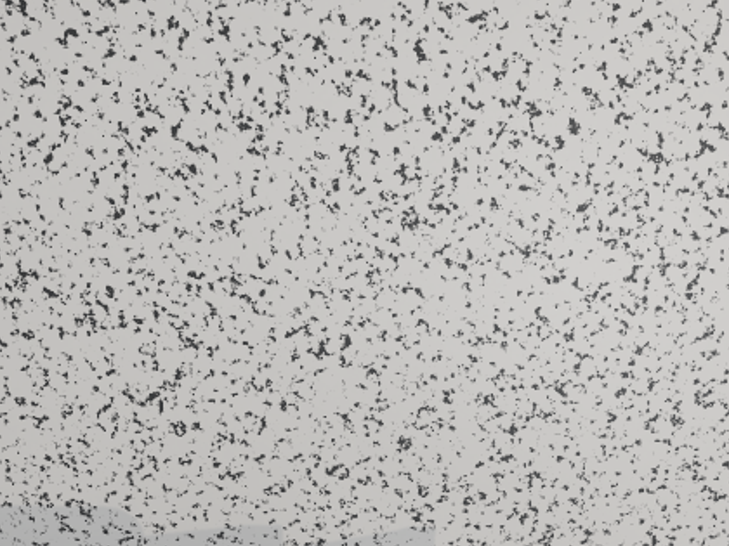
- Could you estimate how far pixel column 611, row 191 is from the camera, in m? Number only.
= 0.104
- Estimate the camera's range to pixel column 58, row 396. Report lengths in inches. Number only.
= 4.5
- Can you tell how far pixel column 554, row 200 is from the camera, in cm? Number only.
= 10.4
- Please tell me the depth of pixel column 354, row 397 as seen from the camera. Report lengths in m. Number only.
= 0.113
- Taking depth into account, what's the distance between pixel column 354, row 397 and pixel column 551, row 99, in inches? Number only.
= 2.0
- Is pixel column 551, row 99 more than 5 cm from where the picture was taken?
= yep
